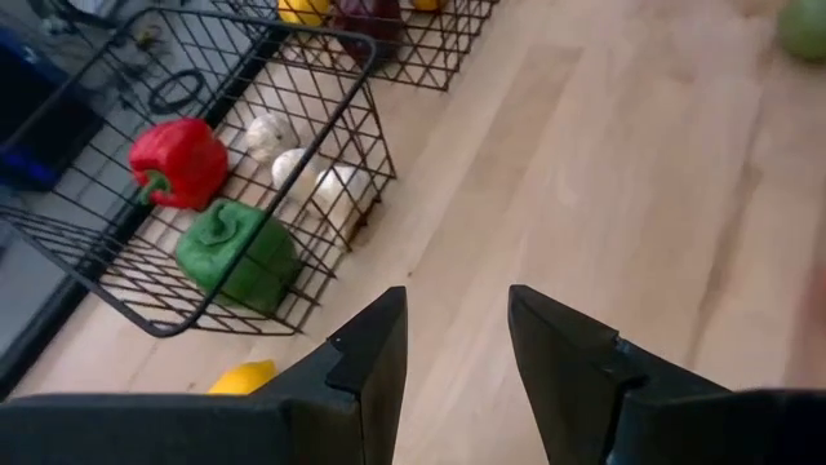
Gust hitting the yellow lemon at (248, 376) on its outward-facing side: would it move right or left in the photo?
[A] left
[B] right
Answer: [B] right
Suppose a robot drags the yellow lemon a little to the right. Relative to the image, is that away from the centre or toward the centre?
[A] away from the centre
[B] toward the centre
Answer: [B] toward the centre
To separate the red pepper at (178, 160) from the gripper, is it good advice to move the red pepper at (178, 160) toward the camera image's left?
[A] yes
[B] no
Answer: [A] yes
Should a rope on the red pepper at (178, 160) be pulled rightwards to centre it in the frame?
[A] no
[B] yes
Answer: [B] yes
